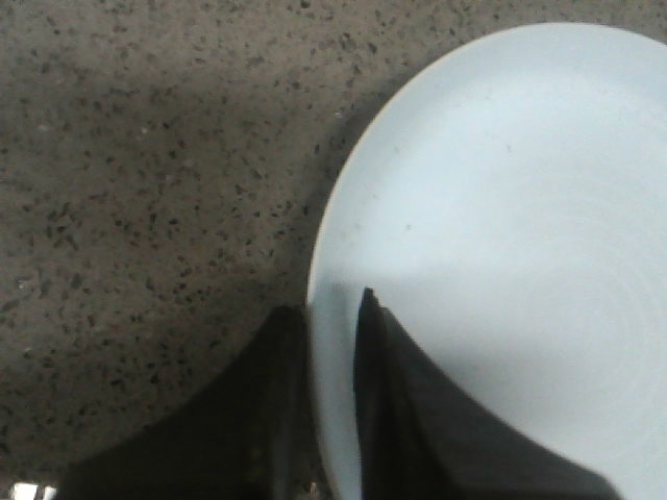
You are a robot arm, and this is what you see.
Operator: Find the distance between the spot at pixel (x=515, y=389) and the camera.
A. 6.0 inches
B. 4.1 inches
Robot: A. 6.0 inches
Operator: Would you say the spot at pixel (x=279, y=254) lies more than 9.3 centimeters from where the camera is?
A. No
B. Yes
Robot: B. Yes
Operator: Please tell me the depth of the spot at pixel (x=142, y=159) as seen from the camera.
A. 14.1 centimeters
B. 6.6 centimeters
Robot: A. 14.1 centimeters
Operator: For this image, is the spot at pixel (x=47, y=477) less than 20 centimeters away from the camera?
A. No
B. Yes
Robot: B. Yes
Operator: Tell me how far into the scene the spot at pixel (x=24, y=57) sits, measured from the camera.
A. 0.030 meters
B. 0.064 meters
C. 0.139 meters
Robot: C. 0.139 meters
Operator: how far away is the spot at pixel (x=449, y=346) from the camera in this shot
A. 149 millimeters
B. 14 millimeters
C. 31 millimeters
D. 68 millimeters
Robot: A. 149 millimeters
